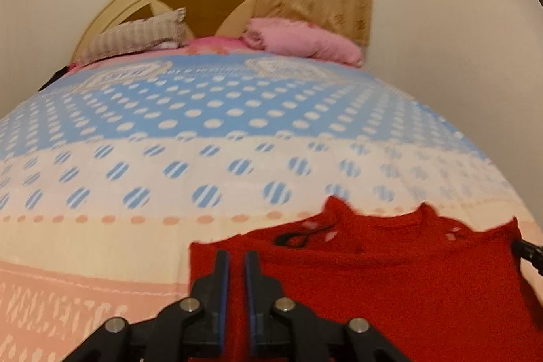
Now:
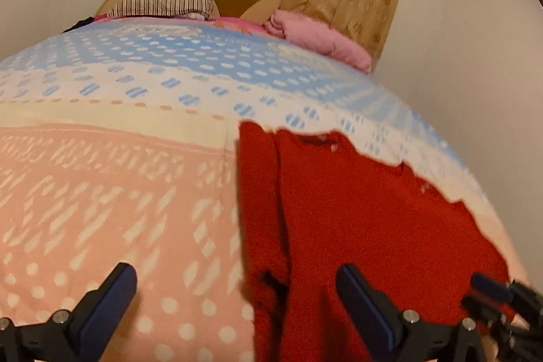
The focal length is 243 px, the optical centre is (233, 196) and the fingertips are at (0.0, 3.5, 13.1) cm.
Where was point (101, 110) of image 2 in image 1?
[43, 235]
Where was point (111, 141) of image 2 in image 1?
[52, 291]
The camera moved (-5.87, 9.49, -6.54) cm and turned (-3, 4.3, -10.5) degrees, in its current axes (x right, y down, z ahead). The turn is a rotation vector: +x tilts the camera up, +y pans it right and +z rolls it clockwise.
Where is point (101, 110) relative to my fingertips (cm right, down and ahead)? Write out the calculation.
Match in image 1: (43, 235)
Lens distortion: too large to triangulate
Depth by eye: about 24.4 cm
Right of the camera: about -15.6 cm
Down from the camera: about -10.2 cm
From the fingertips = (right, down, depth) - fingertips = (-15.6, -10.2, 24.4) - (0.0, 3.5, 13.1) = (-15.6, -13.7, 11.3) cm
Between the fingers? no
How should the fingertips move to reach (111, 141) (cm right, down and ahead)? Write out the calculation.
Match in image 1: (52, 291)
Lens distortion: too large to triangulate
Depth by eye: about 21.1 cm
Right of the camera: about -11.9 cm
Down from the camera: about -5.4 cm
From the fingertips = (right, down, depth) - fingertips = (-11.9, -5.4, 21.1) - (0.0, 3.5, 13.1) = (-11.9, -8.9, 8.0) cm
Between the fingers? no
